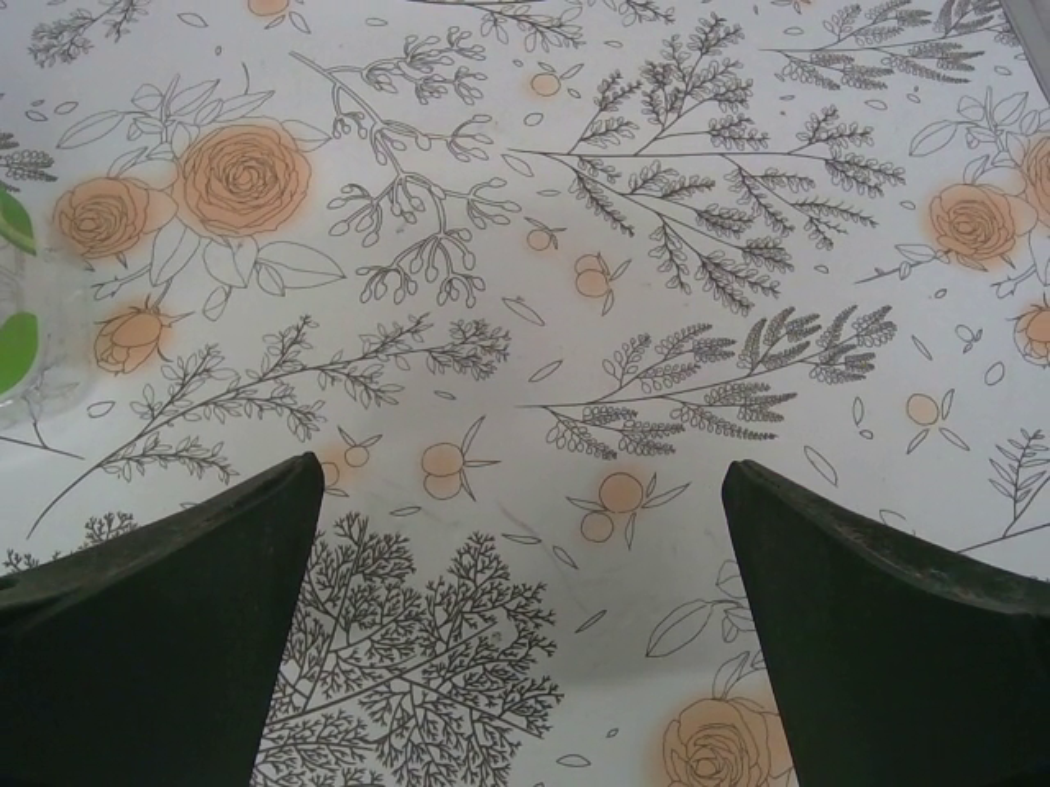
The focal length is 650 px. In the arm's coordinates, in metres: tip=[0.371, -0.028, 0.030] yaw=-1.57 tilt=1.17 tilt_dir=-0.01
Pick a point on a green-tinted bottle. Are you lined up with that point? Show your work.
Green-tinted bottle: at (17, 328)
Going straight down, the gripper lands at: (519, 487)
Gap right in the image ≈ -0.113 m
Gap up in the image ≈ 0.029 m
Image right, in the arm's axes = (cos(yaw), sin(yaw)) = (cos(-1.57), sin(-1.57)) = (0.001, -1.000)
Image up, in the arm's axes = (-sin(yaw), cos(yaw)) = (1.000, 0.001)
Move = gap right * image right + gap up * image up = -0.113 * (0.001, -1.000) + 0.029 * (1.000, 0.001) = (0.029, 0.113) m
Target = tip + move = (0.371, -0.028) + (0.029, 0.113) = (0.400, 0.085) m
Length of the move = sqrt(0.029^2 + 0.113^2) = 0.117 m
Lined up (within 0.02 m)? 0.117 >= 0.02, so no
